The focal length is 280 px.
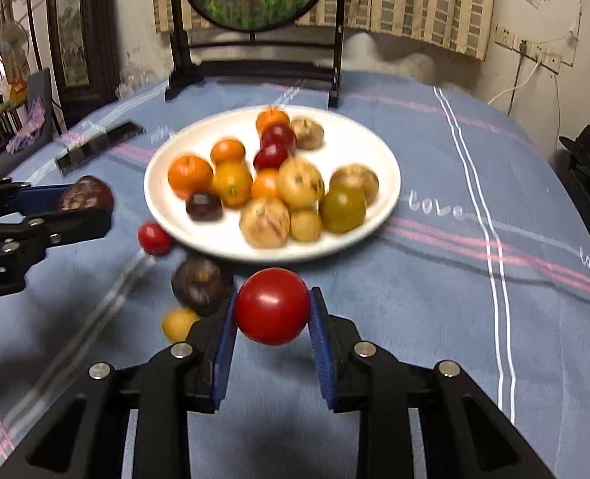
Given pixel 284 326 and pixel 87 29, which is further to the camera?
pixel 87 29

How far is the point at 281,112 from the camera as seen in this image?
0.326 metres

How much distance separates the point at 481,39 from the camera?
0.620 metres

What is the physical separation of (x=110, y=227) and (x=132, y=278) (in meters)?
0.086

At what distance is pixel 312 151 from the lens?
32.7 cm

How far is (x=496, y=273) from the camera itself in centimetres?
20.7

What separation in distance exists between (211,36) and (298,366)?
54.61 inches

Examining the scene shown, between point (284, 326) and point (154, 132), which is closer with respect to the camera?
point (284, 326)

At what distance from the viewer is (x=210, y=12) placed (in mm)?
412

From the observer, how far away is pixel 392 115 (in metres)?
0.418

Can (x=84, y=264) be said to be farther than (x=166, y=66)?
No

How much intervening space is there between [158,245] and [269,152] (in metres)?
0.135

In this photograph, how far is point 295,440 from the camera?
0.435 feet

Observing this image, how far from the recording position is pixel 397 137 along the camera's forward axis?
36.7 cm

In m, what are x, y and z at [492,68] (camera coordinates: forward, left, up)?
(0.755, -0.796, 0.647)

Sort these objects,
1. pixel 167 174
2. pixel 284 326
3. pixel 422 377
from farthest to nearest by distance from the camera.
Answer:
pixel 167 174
pixel 284 326
pixel 422 377

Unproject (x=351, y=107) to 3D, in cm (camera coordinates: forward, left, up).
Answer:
(44.2, -9.9, 22.4)

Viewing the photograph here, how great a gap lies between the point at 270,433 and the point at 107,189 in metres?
0.172

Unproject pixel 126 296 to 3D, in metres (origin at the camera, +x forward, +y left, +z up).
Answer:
(0.193, 0.132, -0.047)

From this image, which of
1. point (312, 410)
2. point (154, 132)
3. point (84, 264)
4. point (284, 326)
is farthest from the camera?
point (154, 132)

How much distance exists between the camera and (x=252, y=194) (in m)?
0.244

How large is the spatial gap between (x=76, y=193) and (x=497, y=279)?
12.79 inches

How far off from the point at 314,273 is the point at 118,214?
20.9 cm
